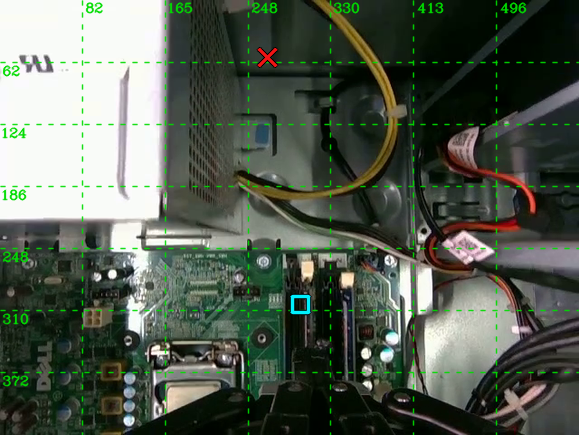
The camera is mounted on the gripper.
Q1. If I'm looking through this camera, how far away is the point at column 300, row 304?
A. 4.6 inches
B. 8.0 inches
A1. B

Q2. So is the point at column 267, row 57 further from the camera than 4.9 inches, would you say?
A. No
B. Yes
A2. B

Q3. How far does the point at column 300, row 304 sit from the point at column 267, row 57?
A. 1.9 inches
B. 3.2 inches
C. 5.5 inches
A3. C

